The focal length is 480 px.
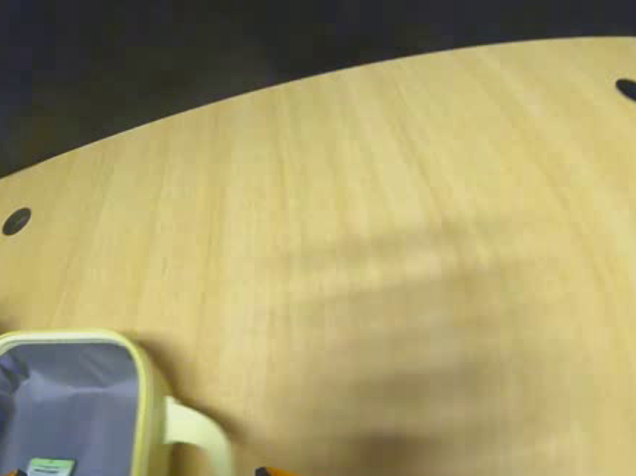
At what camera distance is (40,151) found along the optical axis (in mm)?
586

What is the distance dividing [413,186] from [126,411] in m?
0.363

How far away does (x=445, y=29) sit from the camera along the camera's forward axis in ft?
1.765

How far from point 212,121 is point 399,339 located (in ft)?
1.375

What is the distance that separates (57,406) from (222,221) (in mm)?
275

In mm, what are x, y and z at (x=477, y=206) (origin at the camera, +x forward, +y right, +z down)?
(447, 161, -37)

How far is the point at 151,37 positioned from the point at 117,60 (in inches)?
2.28

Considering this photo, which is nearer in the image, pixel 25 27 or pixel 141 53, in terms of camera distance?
pixel 25 27

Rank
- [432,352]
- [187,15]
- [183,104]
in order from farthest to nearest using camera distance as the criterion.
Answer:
1. [183,104]
2. [187,15]
3. [432,352]

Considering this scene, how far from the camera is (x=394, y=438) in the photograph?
1.053 ft

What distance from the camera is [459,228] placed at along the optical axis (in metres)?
0.434

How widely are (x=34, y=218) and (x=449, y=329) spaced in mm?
551

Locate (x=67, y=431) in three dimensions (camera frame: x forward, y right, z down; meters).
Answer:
(0.330, -0.204, 0.192)

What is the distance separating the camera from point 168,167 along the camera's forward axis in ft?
1.889

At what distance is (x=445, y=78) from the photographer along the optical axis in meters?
0.580

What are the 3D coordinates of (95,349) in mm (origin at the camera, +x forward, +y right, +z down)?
(333, -173, 102)

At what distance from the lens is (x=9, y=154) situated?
569mm

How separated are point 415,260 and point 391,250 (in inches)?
1.04

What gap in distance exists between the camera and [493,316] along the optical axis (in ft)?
1.223

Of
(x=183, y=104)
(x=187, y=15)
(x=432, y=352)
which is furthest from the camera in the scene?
(x=183, y=104)

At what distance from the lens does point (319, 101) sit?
0.599 m

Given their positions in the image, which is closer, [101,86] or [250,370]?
[250,370]

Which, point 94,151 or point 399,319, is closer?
point 399,319
